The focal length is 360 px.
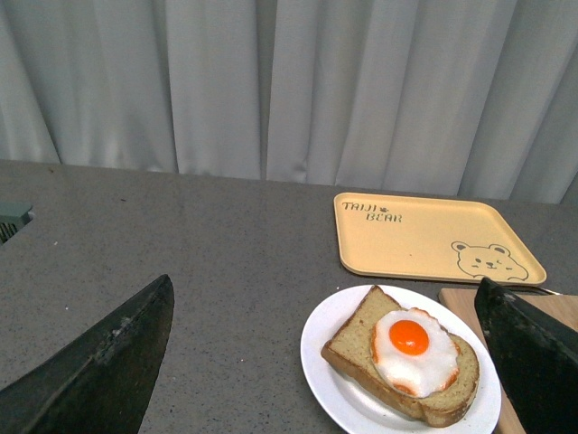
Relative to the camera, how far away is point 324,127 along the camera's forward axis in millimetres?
682

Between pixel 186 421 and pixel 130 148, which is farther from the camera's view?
pixel 130 148

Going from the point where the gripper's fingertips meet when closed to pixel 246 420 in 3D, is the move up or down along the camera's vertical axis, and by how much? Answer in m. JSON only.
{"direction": "down", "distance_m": 0.169}

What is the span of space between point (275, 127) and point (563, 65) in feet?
1.635

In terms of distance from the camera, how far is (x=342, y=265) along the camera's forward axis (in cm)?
54.1

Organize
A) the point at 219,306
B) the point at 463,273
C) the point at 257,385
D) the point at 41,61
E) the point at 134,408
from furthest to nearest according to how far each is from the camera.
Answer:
the point at 41,61, the point at 463,273, the point at 219,306, the point at 257,385, the point at 134,408

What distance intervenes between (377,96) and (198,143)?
1.163ft

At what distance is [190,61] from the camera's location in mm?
627

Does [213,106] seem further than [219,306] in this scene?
Yes

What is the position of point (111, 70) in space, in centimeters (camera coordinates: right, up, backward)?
(-31.1, 26.8, -62.9)

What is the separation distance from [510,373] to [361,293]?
360mm

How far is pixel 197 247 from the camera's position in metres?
0.557

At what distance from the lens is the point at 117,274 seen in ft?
1.625

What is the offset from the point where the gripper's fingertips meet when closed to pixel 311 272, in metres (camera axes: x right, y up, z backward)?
(0.022, -0.054, -0.420)

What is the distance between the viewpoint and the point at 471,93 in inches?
24.76

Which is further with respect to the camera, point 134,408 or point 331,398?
point 331,398

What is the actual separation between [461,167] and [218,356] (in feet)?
1.946

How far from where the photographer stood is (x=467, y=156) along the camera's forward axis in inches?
27.82

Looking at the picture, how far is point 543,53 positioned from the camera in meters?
0.598

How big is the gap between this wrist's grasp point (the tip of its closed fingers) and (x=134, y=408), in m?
0.055

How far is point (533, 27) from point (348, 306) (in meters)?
0.558

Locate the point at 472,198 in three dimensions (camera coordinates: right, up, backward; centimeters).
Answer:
(38.7, 5.0, -75.4)

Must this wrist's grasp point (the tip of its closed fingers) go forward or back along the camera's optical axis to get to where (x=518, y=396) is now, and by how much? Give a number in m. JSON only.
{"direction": "back", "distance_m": 0.020}

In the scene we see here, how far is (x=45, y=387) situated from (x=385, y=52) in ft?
2.115

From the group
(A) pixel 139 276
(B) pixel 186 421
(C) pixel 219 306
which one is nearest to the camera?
(B) pixel 186 421

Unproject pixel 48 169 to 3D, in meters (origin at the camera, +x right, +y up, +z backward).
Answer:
(-0.502, 0.110, -0.746)

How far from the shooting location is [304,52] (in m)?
0.600
